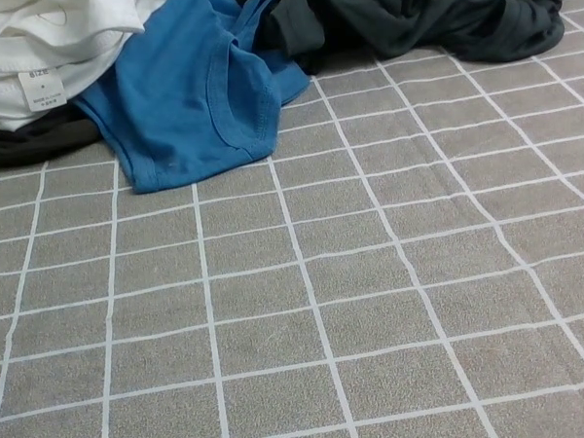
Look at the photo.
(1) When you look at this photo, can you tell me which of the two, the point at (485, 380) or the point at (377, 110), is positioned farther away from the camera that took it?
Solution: the point at (377, 110)
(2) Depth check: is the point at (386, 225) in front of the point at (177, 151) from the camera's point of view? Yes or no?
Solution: yes
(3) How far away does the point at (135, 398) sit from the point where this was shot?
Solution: approx. 36.2 centimeters
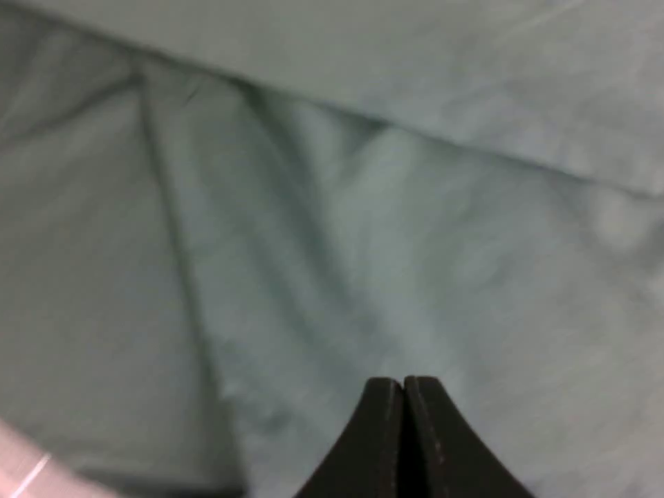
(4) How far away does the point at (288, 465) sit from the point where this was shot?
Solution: approx. 28.9 centimeters
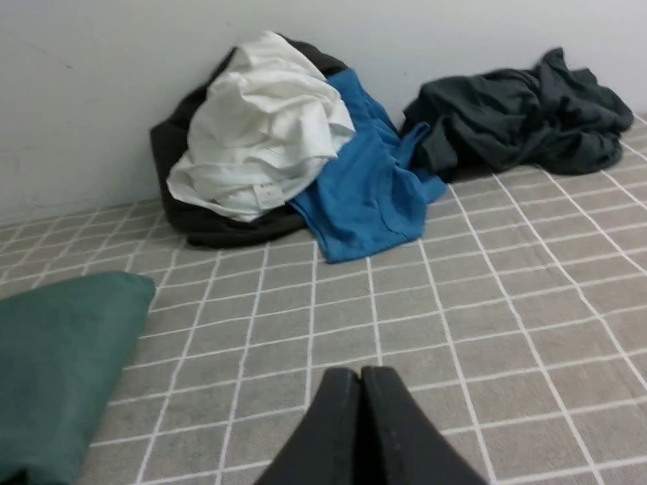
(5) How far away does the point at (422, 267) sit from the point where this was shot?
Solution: approx. 50.2 centimeters
